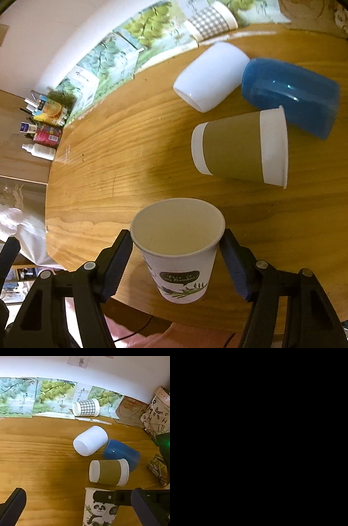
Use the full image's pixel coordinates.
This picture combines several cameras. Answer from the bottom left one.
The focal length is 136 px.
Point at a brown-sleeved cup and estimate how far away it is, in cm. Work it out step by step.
Location: (109, 473)
Edges: (109, 459), (109, 485)
Apparent size = 485 − 459 = 26 px
Physical size ≈ 5.9 cm
Depth = focal length × physical size ÷ apparent size = 136 × 5.9 ÷ 26 = 30.9 cm
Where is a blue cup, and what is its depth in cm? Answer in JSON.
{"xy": [121, 453], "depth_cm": 34.8}
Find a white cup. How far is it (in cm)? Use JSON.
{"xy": [90, 441], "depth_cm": 34.5}
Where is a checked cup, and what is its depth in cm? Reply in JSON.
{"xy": [86, 407], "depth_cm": 45.4}
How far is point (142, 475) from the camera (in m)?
0.389
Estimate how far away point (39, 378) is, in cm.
40.9
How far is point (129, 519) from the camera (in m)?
0.283
